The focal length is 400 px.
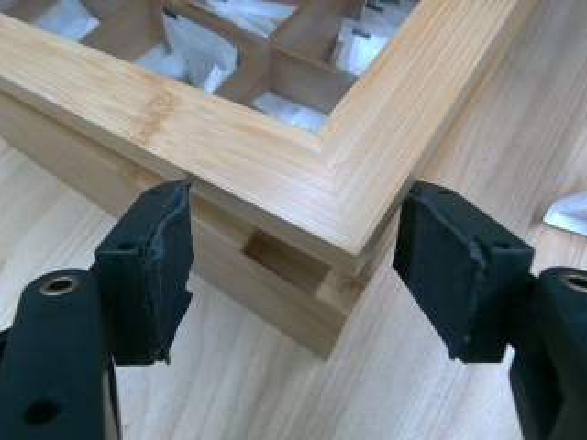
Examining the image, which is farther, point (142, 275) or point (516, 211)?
point (516, 211)

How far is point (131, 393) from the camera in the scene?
0.550 feet

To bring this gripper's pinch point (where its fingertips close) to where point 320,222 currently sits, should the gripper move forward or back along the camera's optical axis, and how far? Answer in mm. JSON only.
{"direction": "back", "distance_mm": 24}

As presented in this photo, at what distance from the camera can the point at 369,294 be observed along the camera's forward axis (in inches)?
7.44

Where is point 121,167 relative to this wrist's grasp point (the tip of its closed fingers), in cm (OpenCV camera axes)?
(-6.0, -1.9, 1.7)

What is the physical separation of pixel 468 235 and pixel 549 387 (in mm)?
28

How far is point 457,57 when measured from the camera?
0.110 meters

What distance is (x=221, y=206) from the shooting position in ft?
0.333

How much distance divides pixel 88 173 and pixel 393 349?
0.502 ft

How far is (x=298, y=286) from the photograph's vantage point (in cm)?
11.8

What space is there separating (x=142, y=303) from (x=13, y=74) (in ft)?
0.345

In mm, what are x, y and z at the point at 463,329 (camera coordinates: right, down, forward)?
(34, 22, 82)

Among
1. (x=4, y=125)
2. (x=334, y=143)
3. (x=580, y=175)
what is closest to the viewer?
(x=334, y=143)

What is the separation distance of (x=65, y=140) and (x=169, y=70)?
0.214 ft

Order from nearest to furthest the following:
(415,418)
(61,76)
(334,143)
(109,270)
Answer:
1. (109,270)
2. (334,143)
3. (61,76)
4. (415,418)

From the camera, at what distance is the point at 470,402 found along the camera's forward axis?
6.58 inches

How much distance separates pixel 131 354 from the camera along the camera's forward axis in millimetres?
77

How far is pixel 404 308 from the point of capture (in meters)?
0.186

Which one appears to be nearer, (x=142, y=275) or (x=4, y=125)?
(x=142, y=275)

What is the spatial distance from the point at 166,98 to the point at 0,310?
0.497ft

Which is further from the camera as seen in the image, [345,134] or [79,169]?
[79,169]

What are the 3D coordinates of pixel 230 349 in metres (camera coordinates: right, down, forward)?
(-0.029, 0.058, 0.177)

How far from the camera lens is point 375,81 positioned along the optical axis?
0.352ft

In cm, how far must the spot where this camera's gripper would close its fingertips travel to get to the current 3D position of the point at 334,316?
2.6

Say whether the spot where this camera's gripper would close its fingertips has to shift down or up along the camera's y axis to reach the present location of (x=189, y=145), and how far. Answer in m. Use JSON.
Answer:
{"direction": "up", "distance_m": 0.021}

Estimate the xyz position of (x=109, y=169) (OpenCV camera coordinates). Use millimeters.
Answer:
(-66, -18, 138)

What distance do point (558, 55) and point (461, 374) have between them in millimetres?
218
